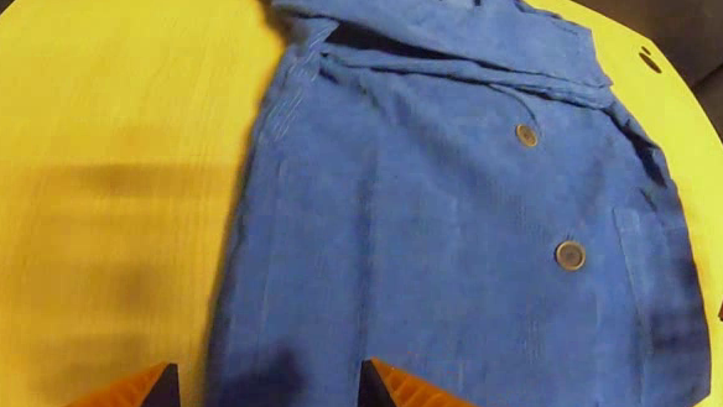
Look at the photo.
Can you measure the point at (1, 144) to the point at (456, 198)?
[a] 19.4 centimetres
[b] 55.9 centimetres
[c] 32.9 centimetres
[c] 32.9 centimetres
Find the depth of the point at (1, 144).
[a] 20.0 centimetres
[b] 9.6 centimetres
[a] 20.0 centimetres
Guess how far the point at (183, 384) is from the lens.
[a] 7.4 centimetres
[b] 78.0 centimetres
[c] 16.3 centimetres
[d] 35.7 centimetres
[c] 16.3 centimetres
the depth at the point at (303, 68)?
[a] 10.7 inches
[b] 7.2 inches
[a] 10.7 inches
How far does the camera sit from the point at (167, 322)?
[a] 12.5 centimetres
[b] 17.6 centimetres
[b] 17.6 centimetres
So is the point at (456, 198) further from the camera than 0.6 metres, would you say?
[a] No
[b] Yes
[a] No
